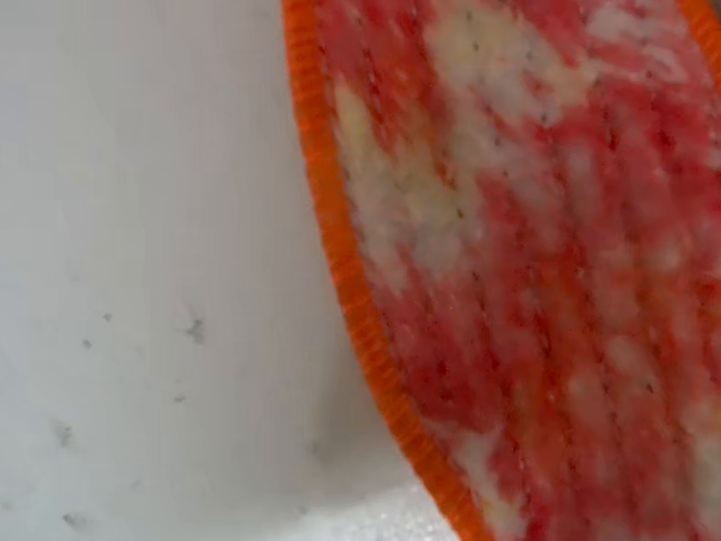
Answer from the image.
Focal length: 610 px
Prompt: camera to the red-white insole at x=569, y=263 distance pls
Response: Around 0.097 m.

Prompt: How far into the scene is the spot at x=571, y=427, counting from the camera?
Response: It's roughly 0.099 m from the lens.

Prompt: Need depth of the spot at x=197, y=211 from the camera.
Response: It's 0.115 m away.

